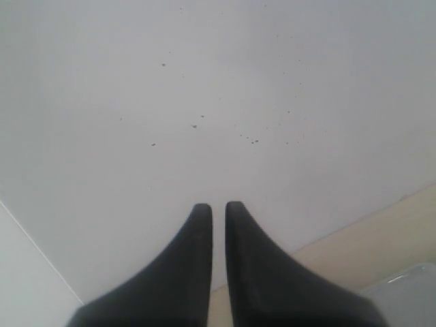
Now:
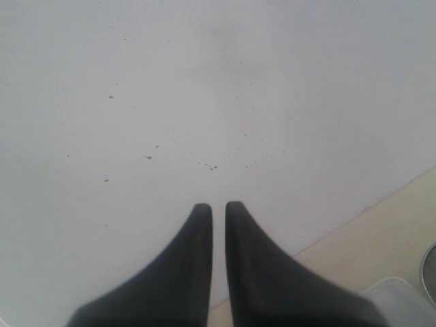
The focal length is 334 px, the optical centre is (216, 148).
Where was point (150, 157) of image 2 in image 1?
[195, 126]
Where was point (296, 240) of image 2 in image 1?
[329, 221]
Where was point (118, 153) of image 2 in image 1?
[166, 120]
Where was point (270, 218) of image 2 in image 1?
[306, 196]
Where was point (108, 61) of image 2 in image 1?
[164, 30]
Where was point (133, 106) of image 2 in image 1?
[183, 75]
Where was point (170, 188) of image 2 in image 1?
[212, 157]
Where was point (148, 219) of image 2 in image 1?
[188, 185]
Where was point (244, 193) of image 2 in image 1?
[282, 169]
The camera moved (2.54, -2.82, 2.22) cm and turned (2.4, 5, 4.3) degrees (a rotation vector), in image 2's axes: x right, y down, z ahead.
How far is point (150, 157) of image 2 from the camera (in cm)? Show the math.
In image 1: (195, 126)
Lens distortion: small
Corrected for the turn = (195, 126) rotated by (-2.4, -5, -4.3) degrees = (165, 143)
Parallax in x = 165 - 150 = 15 px
Pixels from centre = 165 - 216 = -51 px
Depth = (focal length * move right - pixels from centre * move ahead) / parallax = (334 * 2.54 - (-51) * 2.22) / 15 = (848.36 - (-113.22)) / 15 = 961.58 / 15 = 64.1 cm
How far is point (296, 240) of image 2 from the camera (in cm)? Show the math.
In image 1: (329, 221)
Lens distortion: small
Corrected for the turn = (329, 221) rotated by (-2.4, -5, -4.3) degrees = (304, 226)
Parallax in y = 226 - 240 = -14 px
Pixels from centre = 226 - 148 = 78 px
Depth = (focal length * move down - pixels from centre * move ahead) / parallax = (334 * (-2.82) - 78 * 2.22) / (-14) = (-941.88 - 173.16) / (-14) = -1115.04 / (-14) = 79.6 cm
